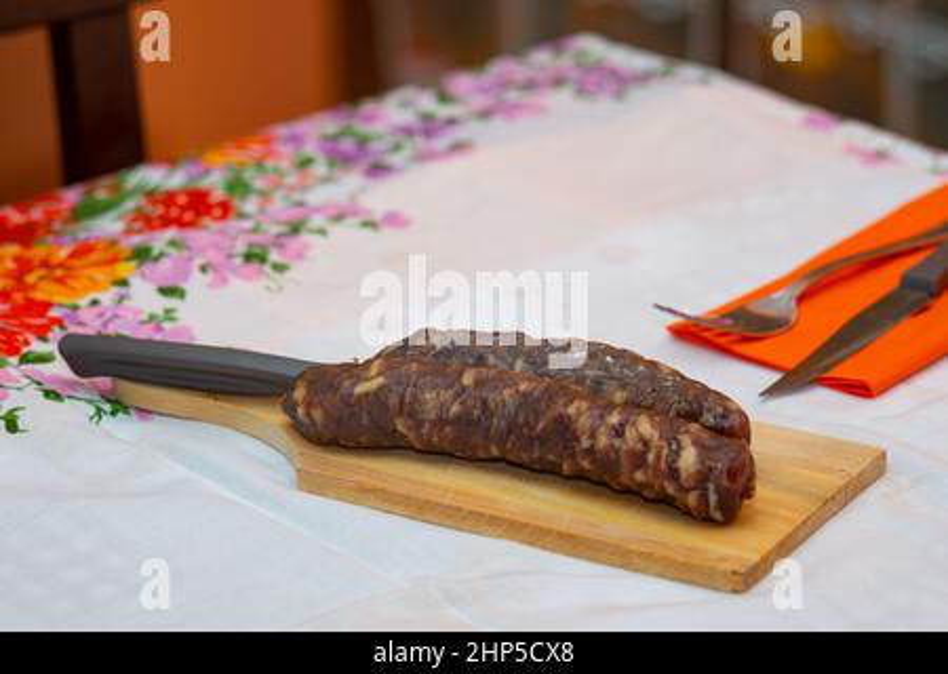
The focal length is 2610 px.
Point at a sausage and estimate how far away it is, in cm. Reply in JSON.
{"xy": [523, 428], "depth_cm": 100.3}
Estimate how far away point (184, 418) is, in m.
1.112
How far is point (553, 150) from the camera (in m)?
1.428
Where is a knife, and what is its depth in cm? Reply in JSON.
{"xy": [180, 365], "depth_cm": 109.8}
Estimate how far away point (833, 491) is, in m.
1.016
